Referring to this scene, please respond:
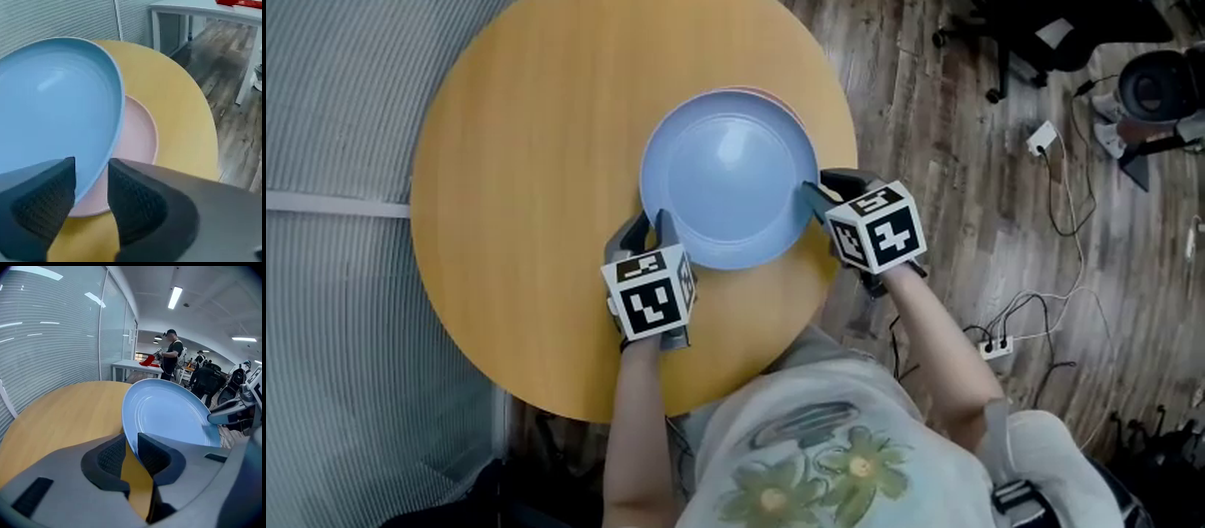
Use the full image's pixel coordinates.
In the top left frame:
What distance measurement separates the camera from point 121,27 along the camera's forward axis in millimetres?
1132

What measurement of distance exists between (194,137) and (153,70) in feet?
0.803

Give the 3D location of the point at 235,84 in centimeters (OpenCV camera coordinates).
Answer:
(112.8, -40.8, 155.0)

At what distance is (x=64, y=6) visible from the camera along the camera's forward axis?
700 millimetres

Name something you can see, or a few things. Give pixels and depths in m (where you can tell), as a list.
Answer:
- white table (212, 6): 0.993 m
- pink plate (142, 130)

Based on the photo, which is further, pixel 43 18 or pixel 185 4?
pixel 185 4

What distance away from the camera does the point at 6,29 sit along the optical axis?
54.0 centimetres

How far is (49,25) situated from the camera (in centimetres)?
70.9

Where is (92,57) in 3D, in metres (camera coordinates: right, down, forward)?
(-0.039, -0.077, 0.149)

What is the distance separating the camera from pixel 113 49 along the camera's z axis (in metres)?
0.569

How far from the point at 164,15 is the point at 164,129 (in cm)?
169.2

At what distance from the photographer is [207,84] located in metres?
1.559

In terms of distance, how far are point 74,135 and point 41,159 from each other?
0.041 meters

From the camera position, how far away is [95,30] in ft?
3.191

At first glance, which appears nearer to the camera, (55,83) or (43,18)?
(55,83)

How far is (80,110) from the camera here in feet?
0.482

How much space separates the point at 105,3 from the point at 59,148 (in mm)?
1216

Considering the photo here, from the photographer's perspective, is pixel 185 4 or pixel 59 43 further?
pixel 185 4
